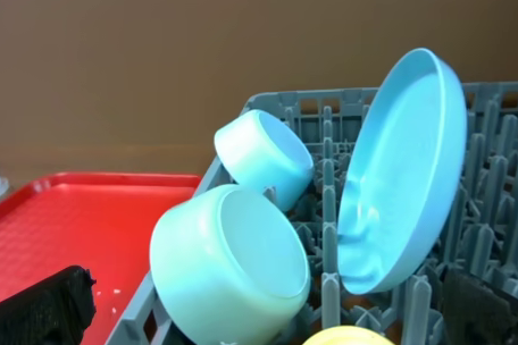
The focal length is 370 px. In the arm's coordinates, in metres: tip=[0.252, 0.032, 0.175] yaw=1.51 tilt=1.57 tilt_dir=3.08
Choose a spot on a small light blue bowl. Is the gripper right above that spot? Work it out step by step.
Small light blue bowl: at (407, 162)
Where the gripper would land: below the picture
Error right in the picture ≈ 0.106 m
Error up in the picture ≈ 0.194 m
Picture right, in the arm's axes = (cos(yaw), sin(yaw)) = (cos(1.51), sin(1.51)) = (0.061, 0.998)
Picture up, in the arm's axes = (-sin(yaw), cos(yaw)) = (-0.998, 0.061)
Move = error right × picture right + error up × picture up = 0.106 × (0.061, 0.998) + 0.194 × (-0.998, 0.061) = (-0.187, 0.118) m
Target = tip + move = (0.252, 0.032) + (-0.187, 0.118) = (0.065, 0.150) m
Length of the move = √((-0.187)² + 0.118²) = 0.221 m
Lined up (within 0.02 m)? 0.221 ≥ 0.02, so no
